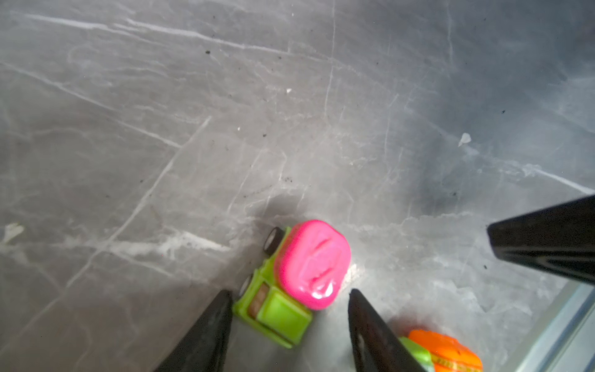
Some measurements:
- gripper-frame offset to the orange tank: right 76 mm / down 23 mm / back 10 mm
